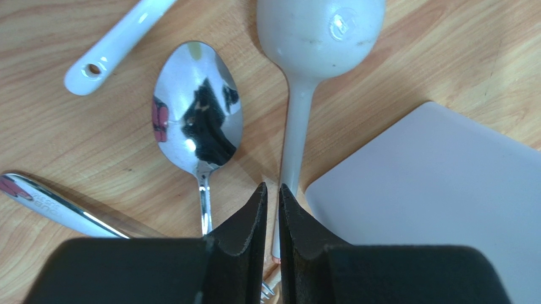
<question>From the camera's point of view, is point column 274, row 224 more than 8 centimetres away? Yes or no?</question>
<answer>yes</answer>
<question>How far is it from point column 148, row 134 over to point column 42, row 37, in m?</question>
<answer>approximately 0.048 metres</answer>
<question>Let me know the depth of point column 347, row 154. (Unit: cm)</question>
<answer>approximately 15.8 centimetres</answer>
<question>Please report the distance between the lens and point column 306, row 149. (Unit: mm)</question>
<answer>approximately 148 millimetres</answer>
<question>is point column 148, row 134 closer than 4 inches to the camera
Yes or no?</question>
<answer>no</answer>
